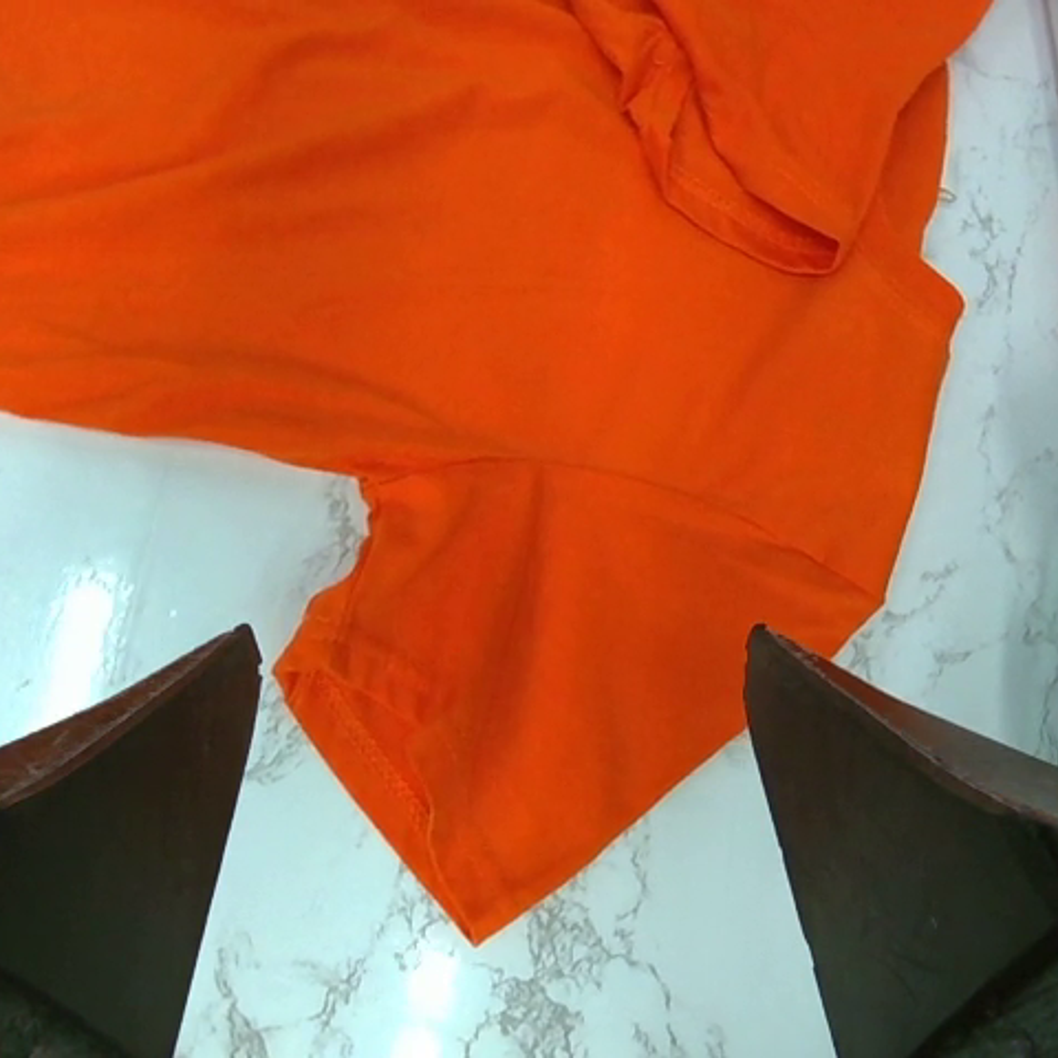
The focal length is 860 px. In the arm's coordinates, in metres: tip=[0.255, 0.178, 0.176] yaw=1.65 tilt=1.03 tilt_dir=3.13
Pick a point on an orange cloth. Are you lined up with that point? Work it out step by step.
Orange cloth: at (369, 241)
Spot straight below the gripper: (440, 660)
Offset right in the picture ≈ -0.027 m
Offset up in the picture ≈ 0.154 m
Picture right, in the arm's axes = (cos(yaw), sin(yaw)) = (cos(1.65), sin(1.65)) = (-0.079, 0.997)
Picture up, in the arm's axes = (-sin(yaw), cos(yaw)) = (-0.997, -0.079)
Move = offset right × picture right + offset up × picture up = -0.027 × (-0.079, 0.997) + 0.154 × (-0.997, -0.079) = (-0.151, -0.039) m
Goal = tip + move = (0.255, 0.178) + (-0.151, -0.039) = (0.104, 0.139) m
Distance to move = √((-0.151)² + (-0.039)²) = 0.156 m
Lined up (within 0.02 m)? 0.156 ≥ 0.02, so no
